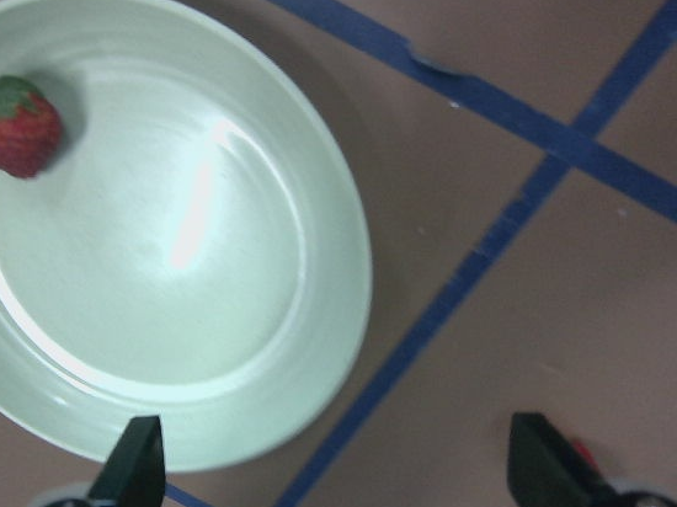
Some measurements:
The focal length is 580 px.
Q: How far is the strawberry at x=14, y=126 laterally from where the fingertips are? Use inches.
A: left 4.2 in
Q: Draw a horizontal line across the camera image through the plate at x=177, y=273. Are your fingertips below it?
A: yep
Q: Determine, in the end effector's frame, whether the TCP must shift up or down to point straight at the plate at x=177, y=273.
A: up
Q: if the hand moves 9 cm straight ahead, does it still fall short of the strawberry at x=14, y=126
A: nope
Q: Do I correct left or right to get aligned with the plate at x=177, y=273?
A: left
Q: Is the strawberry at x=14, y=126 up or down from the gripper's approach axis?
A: up
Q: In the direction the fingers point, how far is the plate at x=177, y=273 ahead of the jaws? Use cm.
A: 7.9 cm
